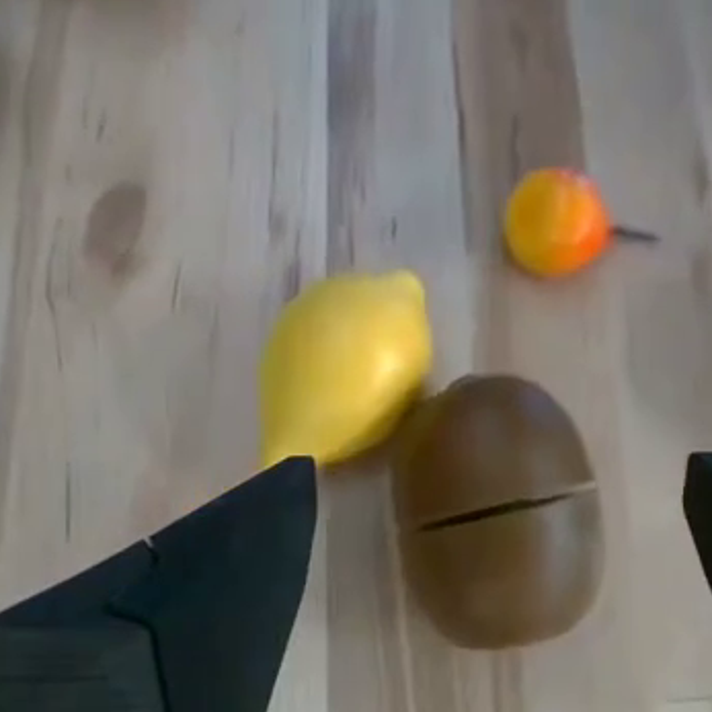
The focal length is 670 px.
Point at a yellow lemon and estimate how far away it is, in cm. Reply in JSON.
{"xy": [341, 364], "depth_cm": 16.2}
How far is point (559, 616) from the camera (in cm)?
15.3
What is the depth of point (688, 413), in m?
0.207
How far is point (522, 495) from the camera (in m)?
0.152
